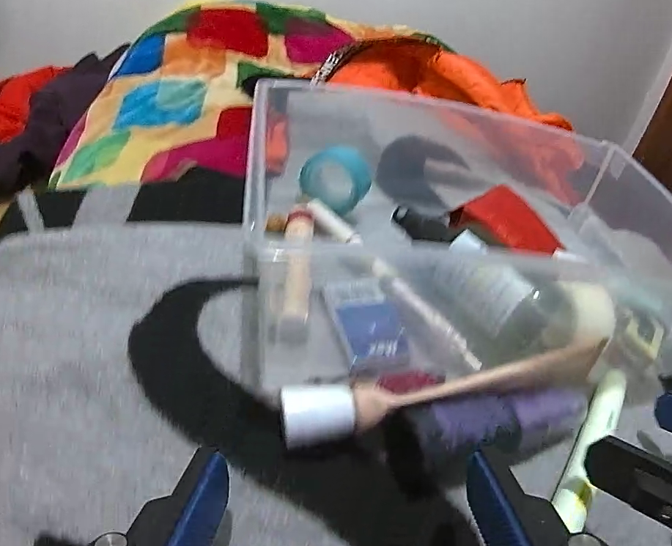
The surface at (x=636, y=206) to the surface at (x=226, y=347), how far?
Roughly 27.8cm in a straight line.
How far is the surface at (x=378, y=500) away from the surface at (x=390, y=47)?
I'd say 57.1cm.
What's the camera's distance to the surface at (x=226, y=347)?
Roughly 18.1cm from the viewpoint.
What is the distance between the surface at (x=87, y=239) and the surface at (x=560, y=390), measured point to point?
They're about 23.8cm apart.
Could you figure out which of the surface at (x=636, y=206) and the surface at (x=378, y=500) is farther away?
The surface at (x=636, y=206) is more distant.
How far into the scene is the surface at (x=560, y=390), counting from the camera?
The camera is 16.5cm from the surface at (x=560, y=390).
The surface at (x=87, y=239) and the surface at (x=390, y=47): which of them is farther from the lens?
The surface at (x=390, y=47) is farther.
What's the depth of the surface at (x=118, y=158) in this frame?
I'd say 48.5cm.
